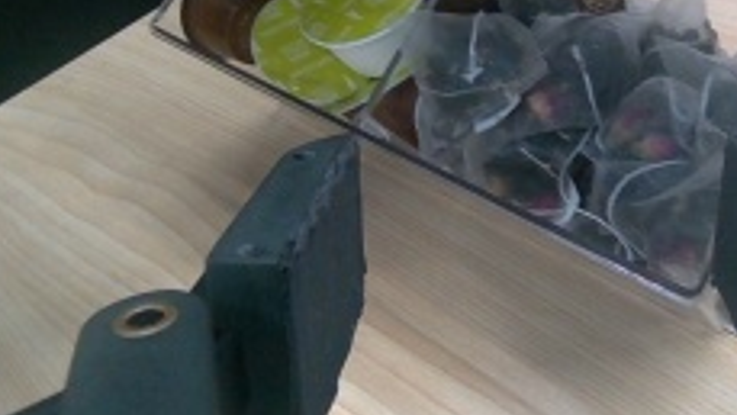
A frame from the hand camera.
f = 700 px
- Can you tell me which is farther away, point 683,184 or point 297,352?
- Point 683,184
- how far away is point 381,406 from the camera in this shot
Roughly is fine.
- 0.26 meters
- What distance is point 384,165 from the camera at? Roughly is fine.
- 0.34 meters
- Tell me how far into the scene point 448,365 sits, measured from the camera. Roughly is fine.
- 0.26 meters
- is point 638,236 more distant from the lens than point 452,265
- No
